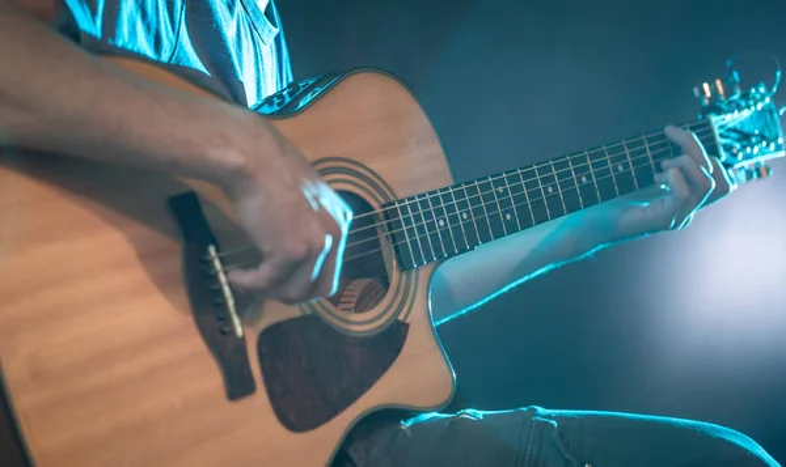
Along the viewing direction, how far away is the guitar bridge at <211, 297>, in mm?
The depth is 601mm.

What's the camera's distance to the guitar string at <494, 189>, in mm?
Roughly 746mm from the viewpoint.

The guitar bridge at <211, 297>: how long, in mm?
Looks like 156mm.

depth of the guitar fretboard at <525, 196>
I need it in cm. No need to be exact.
Roughly 76cm.

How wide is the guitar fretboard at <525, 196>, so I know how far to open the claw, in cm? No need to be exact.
Around 5cm, I'd say.

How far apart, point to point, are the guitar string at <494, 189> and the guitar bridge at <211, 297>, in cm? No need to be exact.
That's roughly 28cm.

